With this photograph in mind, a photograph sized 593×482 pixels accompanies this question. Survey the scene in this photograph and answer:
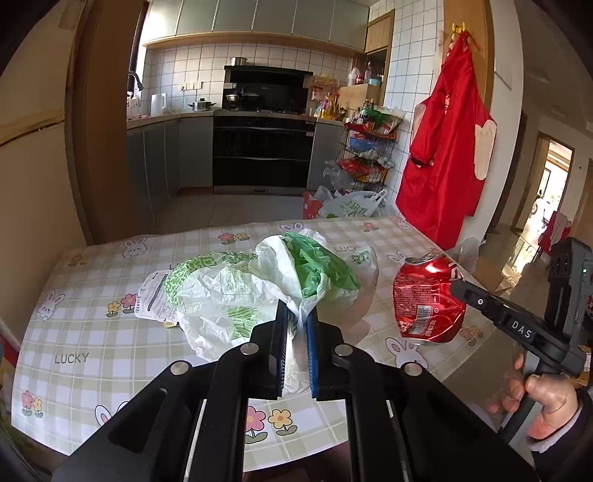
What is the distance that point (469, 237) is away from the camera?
0.968 metres

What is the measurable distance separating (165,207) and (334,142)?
154.9 cm

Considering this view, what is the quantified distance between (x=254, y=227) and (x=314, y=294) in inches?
21.57

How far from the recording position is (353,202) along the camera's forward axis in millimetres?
1394

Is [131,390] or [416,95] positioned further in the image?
[416,95]

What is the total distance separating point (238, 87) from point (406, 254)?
225.2cm

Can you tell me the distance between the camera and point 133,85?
1346mm

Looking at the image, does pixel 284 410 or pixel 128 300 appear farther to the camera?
pixel 128 300

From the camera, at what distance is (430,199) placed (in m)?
0.880

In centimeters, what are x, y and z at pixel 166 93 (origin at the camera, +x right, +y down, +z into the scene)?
(-140.5, -167.9, 179.0)

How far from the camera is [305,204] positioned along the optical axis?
5.636 feet

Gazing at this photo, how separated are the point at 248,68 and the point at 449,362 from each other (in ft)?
8.449

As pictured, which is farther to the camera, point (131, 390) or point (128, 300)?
point (128, 300)

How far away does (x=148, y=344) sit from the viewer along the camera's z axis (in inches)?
11.43

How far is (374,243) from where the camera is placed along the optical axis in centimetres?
64.8

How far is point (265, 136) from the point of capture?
184.5 centimetres

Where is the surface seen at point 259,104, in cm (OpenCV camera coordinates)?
(-34.3, -138.2, 190.0)

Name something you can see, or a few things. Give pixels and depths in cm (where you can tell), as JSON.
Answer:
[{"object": "can", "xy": [425, 296], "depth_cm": 21.7}, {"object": "white plastic bag", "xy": [229, 292]}, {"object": "oven", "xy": [261, 148], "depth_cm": 190.5}, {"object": "white label", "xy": [154, 296], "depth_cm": 33.9}, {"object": "wire rack", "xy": [364, 148]}, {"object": "hanging red apron", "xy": [444, 148], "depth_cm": 69.9}]
